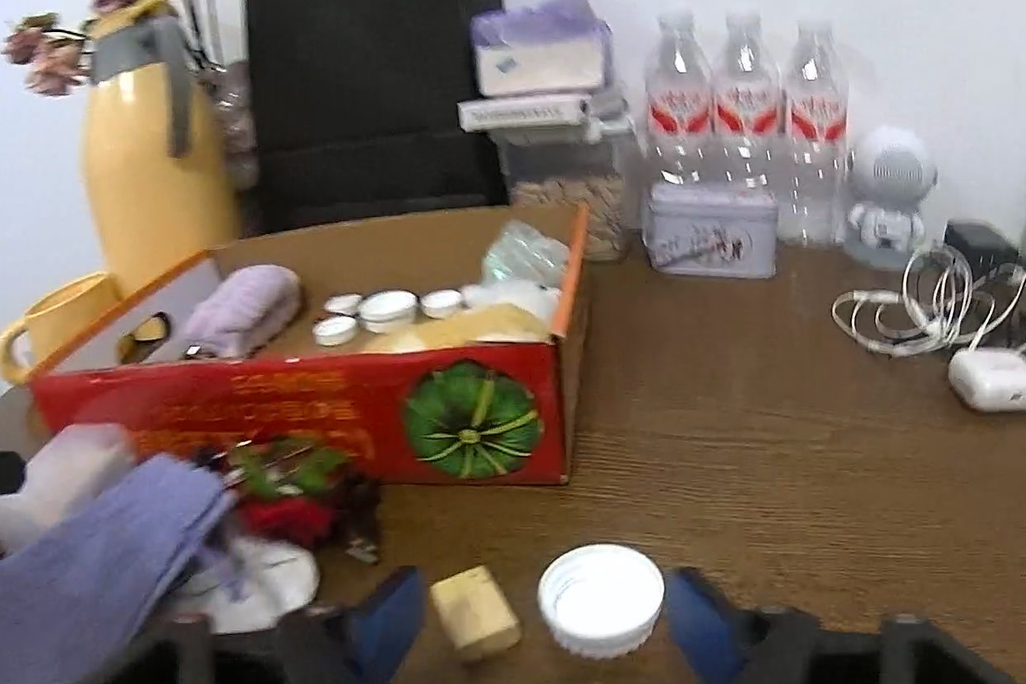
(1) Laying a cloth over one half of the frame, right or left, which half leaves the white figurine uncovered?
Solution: left
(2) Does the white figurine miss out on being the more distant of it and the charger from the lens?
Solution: no
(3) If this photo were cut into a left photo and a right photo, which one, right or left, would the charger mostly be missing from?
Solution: left
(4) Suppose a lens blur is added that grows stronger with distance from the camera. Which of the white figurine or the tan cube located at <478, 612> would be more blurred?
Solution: the white figurine
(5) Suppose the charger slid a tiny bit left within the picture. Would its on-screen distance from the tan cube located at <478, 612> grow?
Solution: no
